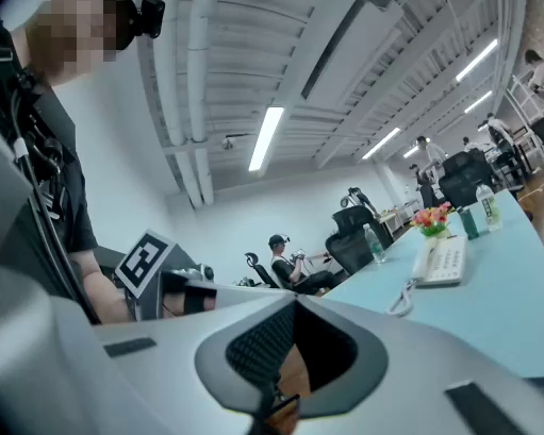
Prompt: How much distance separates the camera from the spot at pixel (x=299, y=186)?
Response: 363 cm.

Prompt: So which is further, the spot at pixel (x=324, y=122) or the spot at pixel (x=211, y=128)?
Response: The spot at pixel (x=324, y=122).

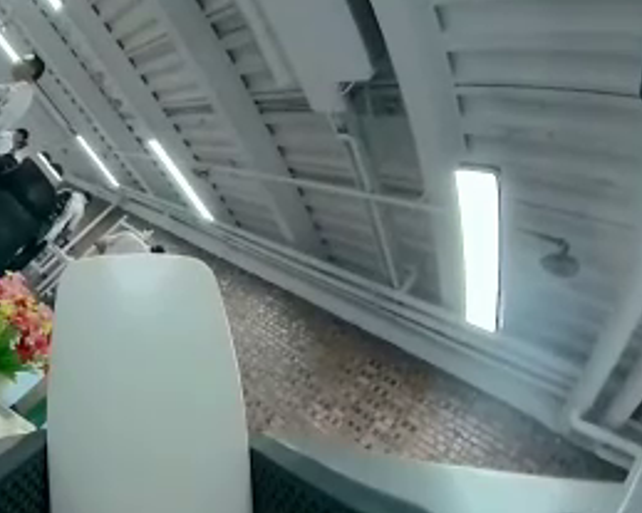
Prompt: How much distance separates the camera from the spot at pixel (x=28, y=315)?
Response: 35 cm.

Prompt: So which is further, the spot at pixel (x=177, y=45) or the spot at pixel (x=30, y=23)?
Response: The spot at pixel (x=30, y=23).

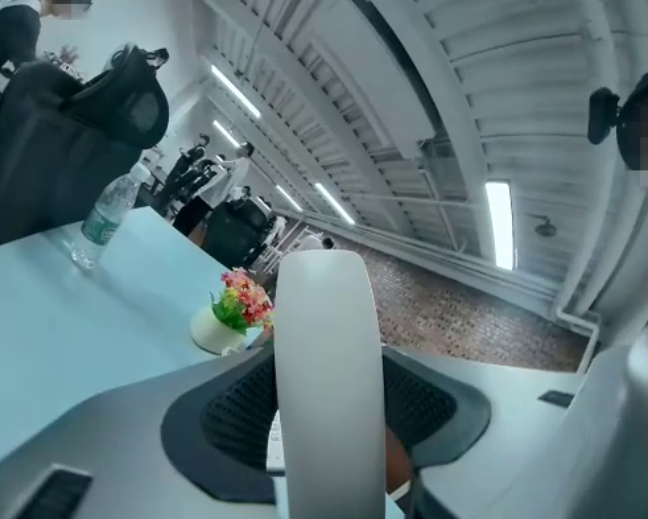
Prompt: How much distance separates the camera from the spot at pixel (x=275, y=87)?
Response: 279 cm.

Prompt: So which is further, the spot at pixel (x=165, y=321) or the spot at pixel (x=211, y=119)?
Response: The spot at pixel (x=211, y=119).

